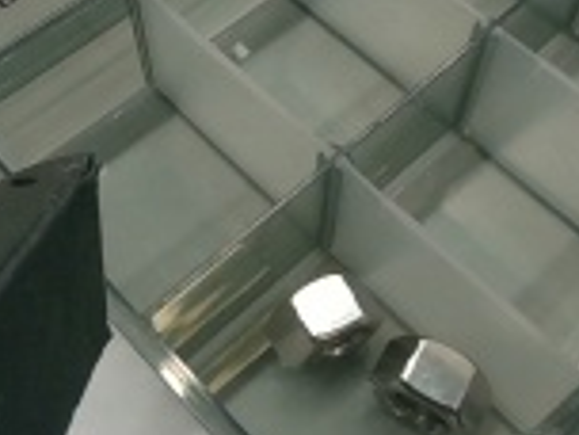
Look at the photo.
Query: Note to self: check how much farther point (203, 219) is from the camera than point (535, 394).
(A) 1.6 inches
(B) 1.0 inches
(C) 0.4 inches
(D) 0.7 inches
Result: A
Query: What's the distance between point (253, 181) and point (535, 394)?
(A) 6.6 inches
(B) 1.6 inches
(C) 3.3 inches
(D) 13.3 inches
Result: C
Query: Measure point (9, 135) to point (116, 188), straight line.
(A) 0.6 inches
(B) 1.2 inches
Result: B
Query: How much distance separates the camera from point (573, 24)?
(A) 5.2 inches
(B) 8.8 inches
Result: B
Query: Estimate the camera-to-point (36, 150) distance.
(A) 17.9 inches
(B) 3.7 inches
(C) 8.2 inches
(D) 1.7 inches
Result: C
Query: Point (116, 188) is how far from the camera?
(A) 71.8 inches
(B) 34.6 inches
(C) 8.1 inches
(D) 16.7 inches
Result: C
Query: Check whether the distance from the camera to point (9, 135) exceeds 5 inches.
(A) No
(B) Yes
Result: B
